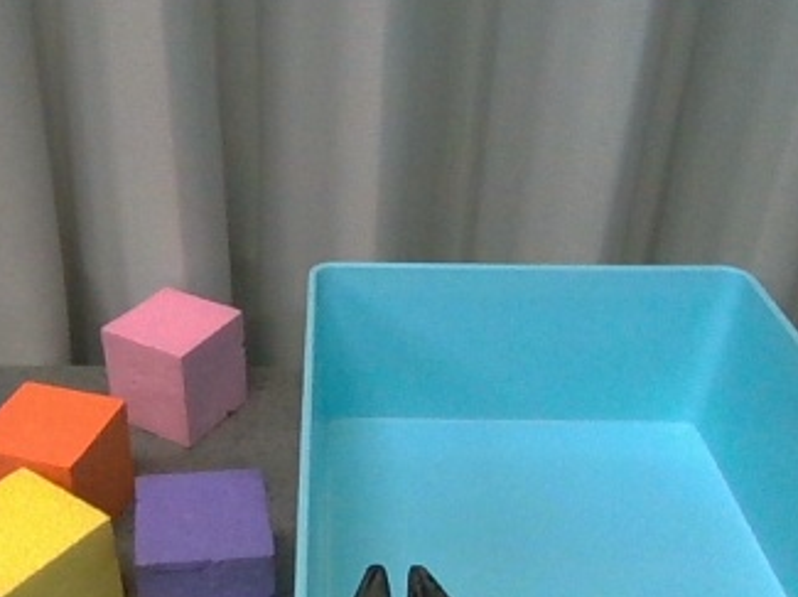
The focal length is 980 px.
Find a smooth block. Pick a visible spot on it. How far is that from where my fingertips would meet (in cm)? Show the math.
Where the fingertips would meet: pixel (368, 593), depth: about 10.0 cm
Smooth block: pixel (178, 350), depth: about 54.2 cm
Ahead = object depth - fingertip depth = 54.2 - 10.0 = 44.2 cm
Right of the fingertips: about -7.0 cm
Down from the fingertips: about -3.5 cm
Straight-line distance = sqrt(ahead^2 + right^2 + down^2) = sqrt(44.2^2 + (-7.0)^2 + (-3.5)^2) = 44.9 cm
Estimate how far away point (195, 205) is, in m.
0.59
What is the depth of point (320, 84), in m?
0.59
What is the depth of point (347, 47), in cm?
56.5
